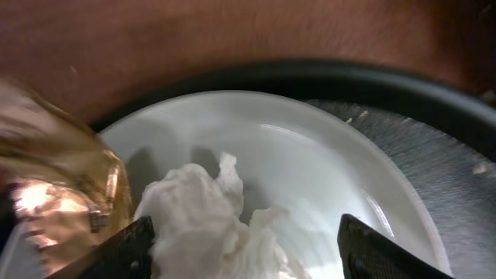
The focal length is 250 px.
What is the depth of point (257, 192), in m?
0.136
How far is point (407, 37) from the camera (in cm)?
16.3
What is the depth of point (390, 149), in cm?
14.6
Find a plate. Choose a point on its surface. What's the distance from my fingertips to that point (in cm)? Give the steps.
Where the fingertips would meet: pixel (245, 229), depth ≈ 9.5 cm
Plate: pixel (311, 155), depth ≈ 13.6 cm
Forward = object depth - fingertip depth = 13.6 - 9.5 = 4.1 cm
Right of the fingertips ≈ 3.5 cm
Down from the fingertips ≈ -2.5 cm
Total distance = √(forward² + right² + down²) = √(4.1² + 3.5² + (-2.5)²) = 5.9 cm
